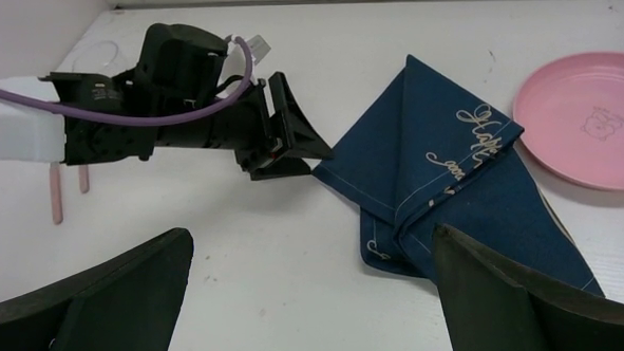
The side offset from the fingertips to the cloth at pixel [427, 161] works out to 11.7cm to the right.
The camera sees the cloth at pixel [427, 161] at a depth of 45.4cm.
